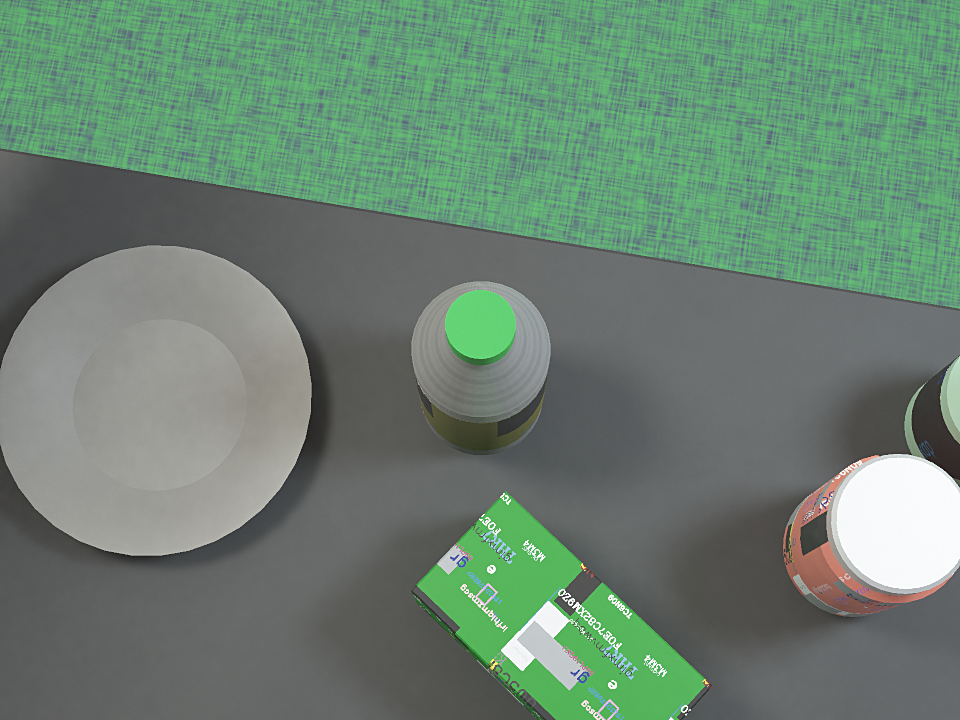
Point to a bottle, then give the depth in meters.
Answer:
(481, 366), 0.741 meters

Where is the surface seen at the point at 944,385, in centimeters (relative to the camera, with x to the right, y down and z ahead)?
(21.6, 1.2, 79.8)

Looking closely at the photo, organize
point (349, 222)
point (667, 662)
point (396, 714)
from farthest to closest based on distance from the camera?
point (349, 222), point (396, 714), point (667, 662)

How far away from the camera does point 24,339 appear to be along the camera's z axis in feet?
2.83

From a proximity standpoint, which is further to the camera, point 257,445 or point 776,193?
point 776,193

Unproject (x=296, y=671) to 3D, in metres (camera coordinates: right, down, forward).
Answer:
(-0.091, 0.154, 0.847)

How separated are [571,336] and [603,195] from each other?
82.2 centimetres

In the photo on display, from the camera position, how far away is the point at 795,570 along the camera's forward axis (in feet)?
2.73

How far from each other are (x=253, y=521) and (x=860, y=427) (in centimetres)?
31.1

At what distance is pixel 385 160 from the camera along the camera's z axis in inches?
66.78

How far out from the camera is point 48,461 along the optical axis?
2.810 ft

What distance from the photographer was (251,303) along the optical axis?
87.0 cm

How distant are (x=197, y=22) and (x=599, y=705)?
113.1cm

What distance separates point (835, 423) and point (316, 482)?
0.870ft

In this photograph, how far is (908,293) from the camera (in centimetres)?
166.5

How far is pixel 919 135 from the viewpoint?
5.575ft

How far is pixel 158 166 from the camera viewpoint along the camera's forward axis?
66.77 inches

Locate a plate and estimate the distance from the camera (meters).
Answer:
(153, 400), 0.872 meters

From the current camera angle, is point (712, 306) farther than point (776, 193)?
No
